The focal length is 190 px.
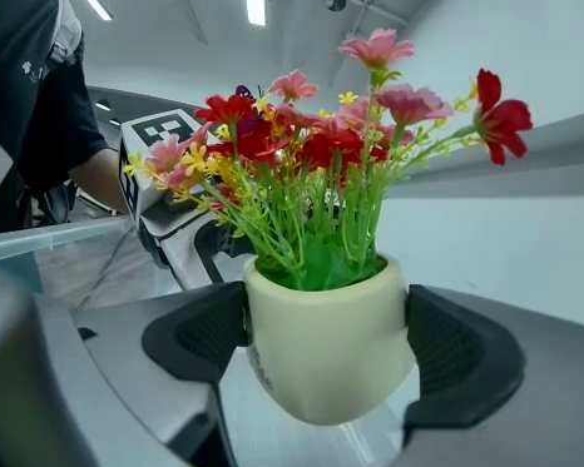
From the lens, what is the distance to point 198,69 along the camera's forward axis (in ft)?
7.856

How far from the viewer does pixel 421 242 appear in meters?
0.871

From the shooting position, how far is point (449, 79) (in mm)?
534

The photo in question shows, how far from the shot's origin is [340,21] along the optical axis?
4.208 ft

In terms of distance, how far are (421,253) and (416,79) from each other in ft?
3.763

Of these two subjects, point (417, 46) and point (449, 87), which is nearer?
point (449, 87)

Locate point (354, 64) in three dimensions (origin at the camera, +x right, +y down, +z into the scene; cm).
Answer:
(76.1, -222.6, 179.4)

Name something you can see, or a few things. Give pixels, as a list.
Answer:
- cream pot (325, 381)

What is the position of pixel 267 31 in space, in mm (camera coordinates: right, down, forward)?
(-498, -2861, 1827)

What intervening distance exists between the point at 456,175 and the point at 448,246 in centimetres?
34.4

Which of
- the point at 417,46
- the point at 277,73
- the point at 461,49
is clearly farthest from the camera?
the point at 277,73

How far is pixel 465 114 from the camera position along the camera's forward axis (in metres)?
0.466

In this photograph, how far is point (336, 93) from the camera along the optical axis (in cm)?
251.4

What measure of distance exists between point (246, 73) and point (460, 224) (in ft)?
11.482

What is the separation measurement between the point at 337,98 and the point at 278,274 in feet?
11.069

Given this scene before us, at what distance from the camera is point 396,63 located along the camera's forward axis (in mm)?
1104

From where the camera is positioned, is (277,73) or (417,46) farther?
(277,73)

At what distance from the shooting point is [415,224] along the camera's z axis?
0.951 m
